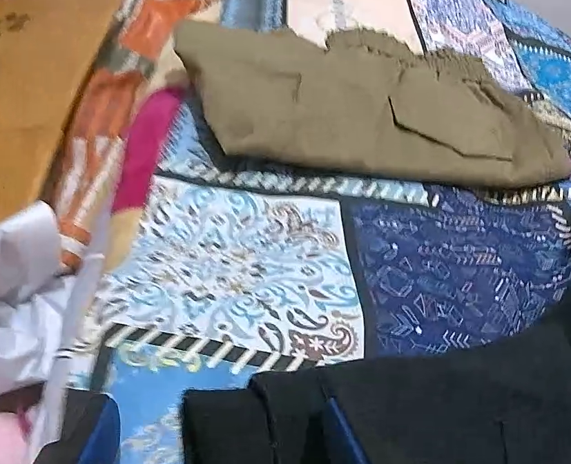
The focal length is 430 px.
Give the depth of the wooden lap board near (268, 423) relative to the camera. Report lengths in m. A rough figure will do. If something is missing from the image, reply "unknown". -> unknown
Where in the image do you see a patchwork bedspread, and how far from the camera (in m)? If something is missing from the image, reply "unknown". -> (449, 259), 0.26 m
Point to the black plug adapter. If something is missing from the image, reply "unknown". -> unknown
